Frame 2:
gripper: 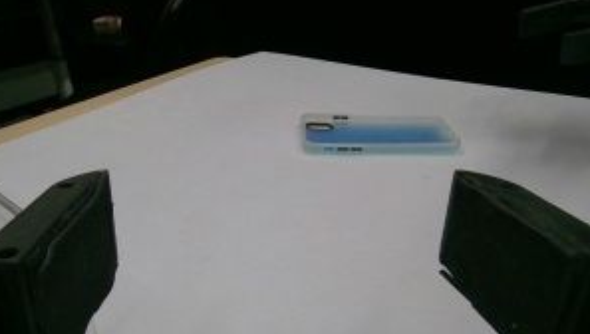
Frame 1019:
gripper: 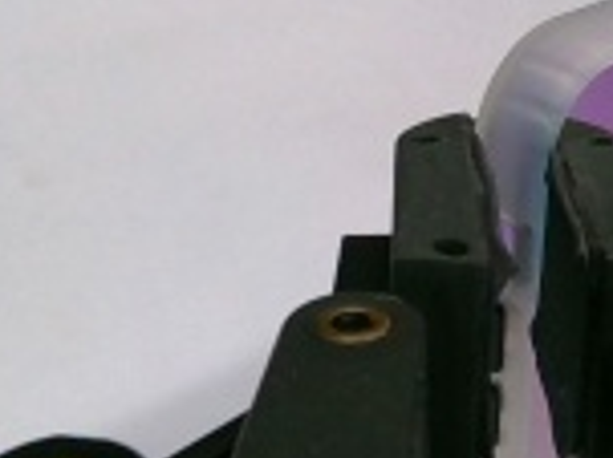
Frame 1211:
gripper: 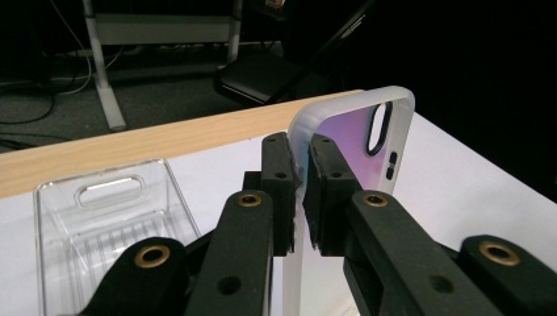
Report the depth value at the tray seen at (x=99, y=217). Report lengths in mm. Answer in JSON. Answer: {"estimate_mm": 273}
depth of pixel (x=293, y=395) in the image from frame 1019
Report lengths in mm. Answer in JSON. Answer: {"estimate_mm": 67}
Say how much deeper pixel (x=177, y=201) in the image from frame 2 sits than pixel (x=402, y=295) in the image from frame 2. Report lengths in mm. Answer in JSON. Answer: {"estimate_mm": 80}
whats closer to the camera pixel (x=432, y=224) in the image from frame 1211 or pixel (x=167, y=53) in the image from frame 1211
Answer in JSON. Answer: {"estimate": "pixel (x=432, y=224) in the image from frame 1211"}
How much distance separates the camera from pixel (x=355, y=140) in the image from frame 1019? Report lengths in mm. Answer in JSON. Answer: {"estimate_mm": 383}
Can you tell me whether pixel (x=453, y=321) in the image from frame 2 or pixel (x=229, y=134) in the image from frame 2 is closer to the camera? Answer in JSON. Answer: {"estimate": "pixel (x=453, y=321) in the image from frame 2"}
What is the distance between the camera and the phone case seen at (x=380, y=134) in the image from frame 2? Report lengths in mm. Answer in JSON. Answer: {"estimate_mm": 447}
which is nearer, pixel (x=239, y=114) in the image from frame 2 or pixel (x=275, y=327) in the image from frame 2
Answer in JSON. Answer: {"estimate": "pixel (x=275, y=327) in the image from frame 2"}
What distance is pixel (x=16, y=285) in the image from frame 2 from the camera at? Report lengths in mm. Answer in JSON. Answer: {"estimate_mm": 61}
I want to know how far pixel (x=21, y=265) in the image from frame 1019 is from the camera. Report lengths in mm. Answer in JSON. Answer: {"estimate_mm": 301}
